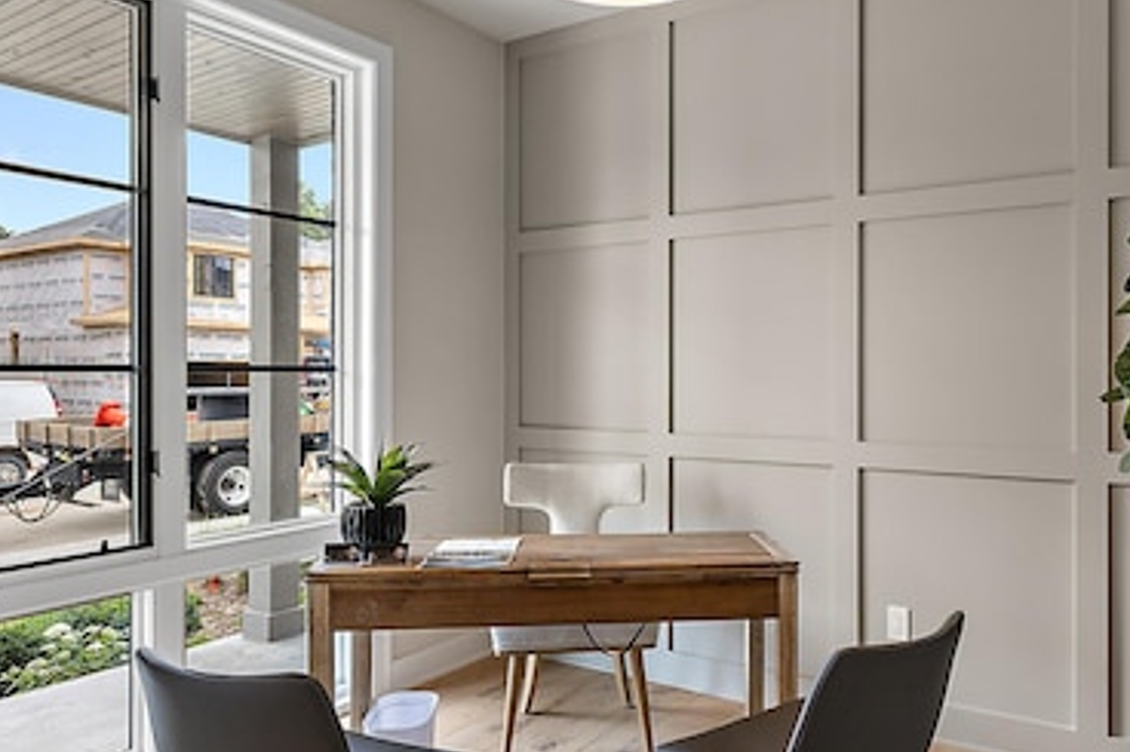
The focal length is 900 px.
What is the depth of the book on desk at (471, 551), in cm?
236.8
